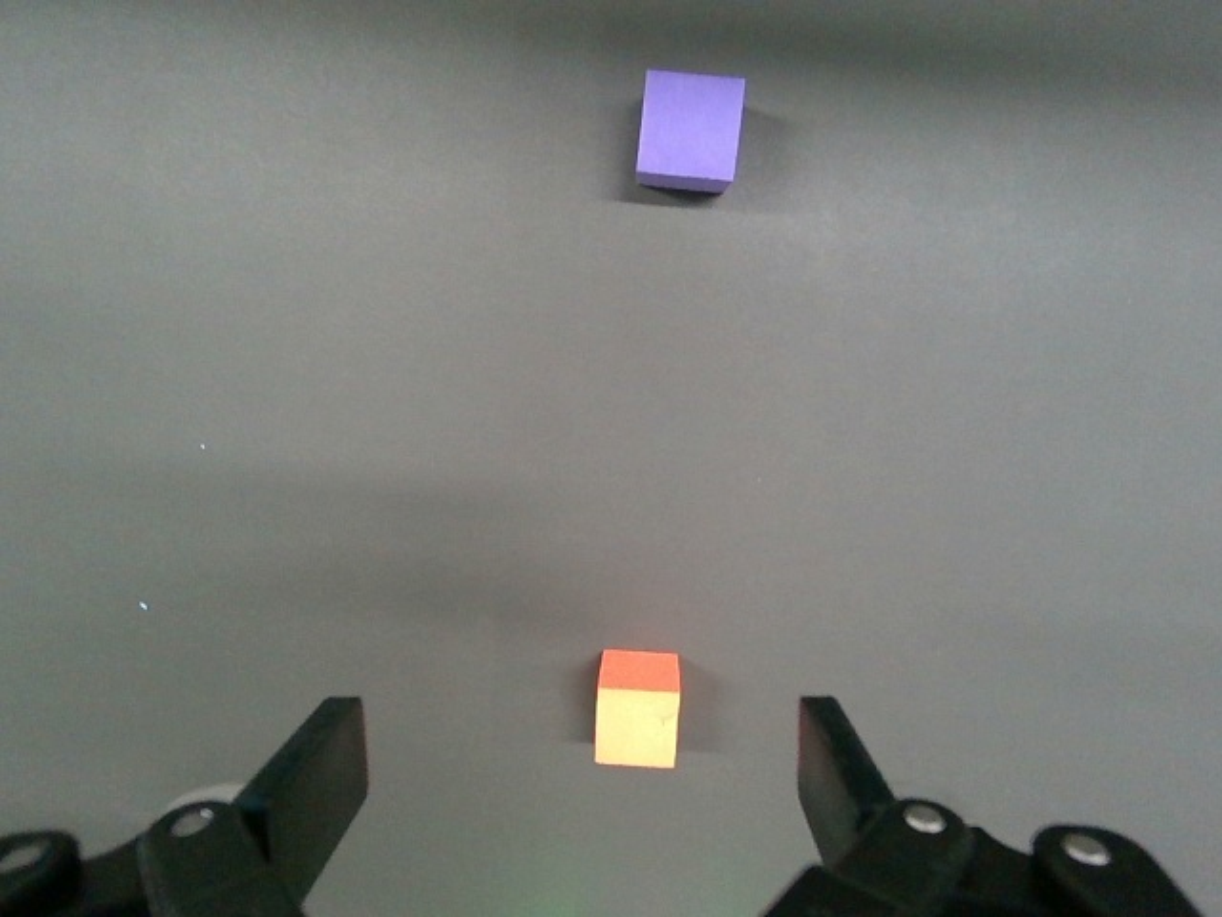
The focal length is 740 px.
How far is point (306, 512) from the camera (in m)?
0.581
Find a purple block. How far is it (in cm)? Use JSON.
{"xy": [694, 109], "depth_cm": 44.9}
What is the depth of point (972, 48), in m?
0.488
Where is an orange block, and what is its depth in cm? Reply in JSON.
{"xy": [638, 682], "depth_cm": 54.8}
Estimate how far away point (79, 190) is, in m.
0.535
